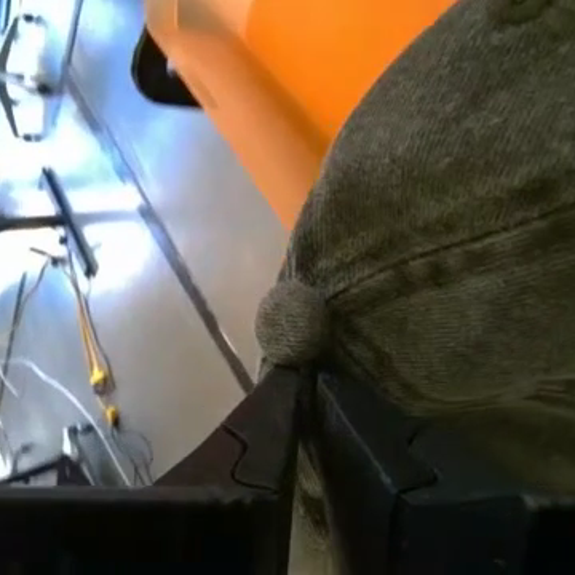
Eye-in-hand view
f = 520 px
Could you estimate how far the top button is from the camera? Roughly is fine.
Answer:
About 10 cm
